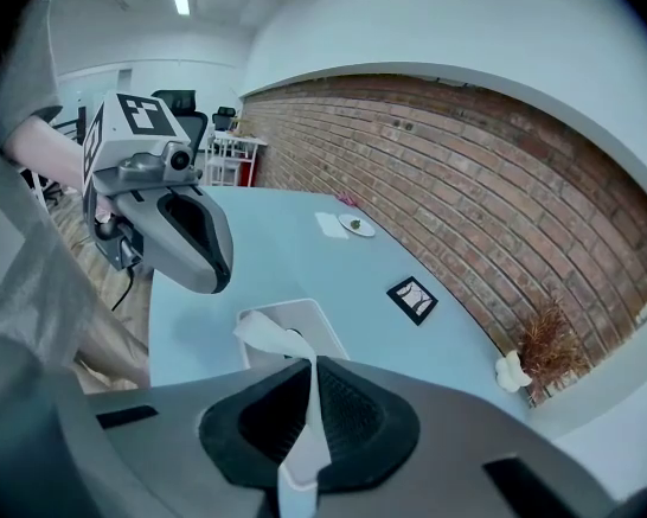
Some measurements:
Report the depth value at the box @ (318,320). 24.9 centimeters.
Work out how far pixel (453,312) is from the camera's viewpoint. 48.6 centimeters.
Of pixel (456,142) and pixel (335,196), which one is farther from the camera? Pixel (335,196).
